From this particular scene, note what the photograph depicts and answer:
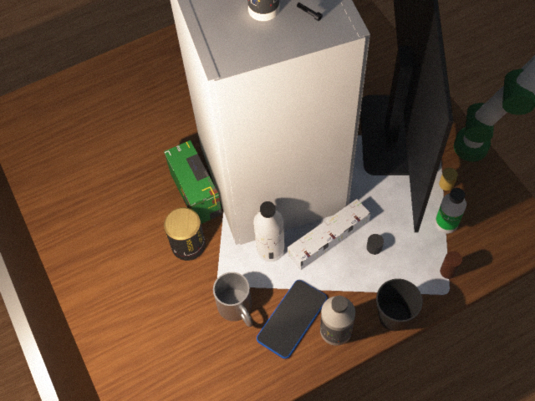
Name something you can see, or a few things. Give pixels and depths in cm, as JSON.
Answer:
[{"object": "mug", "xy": [233, 293], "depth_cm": 155.1}]

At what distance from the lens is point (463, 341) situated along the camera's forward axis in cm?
213.2

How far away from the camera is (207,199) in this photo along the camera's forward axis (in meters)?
1.561

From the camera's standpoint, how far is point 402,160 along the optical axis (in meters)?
1.684

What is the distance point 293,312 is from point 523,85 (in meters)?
0.625

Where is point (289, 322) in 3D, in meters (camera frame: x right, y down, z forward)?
(0.045, 0.246, 1.512)

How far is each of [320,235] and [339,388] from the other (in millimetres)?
689

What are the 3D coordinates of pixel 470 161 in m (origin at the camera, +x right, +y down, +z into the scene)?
(0.458, -0.088, 1.688)

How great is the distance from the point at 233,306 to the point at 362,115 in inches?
22.74

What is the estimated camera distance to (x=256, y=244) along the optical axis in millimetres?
1563

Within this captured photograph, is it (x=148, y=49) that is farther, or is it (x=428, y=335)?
(x=428, y=335)

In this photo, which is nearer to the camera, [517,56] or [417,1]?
[417,1]

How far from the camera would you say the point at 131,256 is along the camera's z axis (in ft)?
5.263

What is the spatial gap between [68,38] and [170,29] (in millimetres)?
966

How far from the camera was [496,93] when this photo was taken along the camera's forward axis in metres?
1.524

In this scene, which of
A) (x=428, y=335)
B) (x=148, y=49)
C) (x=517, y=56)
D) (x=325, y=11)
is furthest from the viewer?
(x=517, y=56)

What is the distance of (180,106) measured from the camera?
1792 millimetres

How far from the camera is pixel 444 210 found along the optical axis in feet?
5.037
